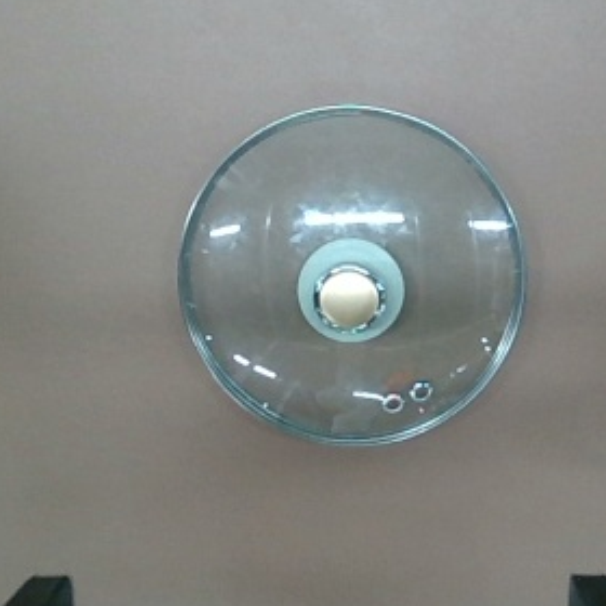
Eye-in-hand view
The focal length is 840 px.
- Where in the image do you see the lid, and how far from the camera (in mm)?
- (356, 306), 533 millimeters
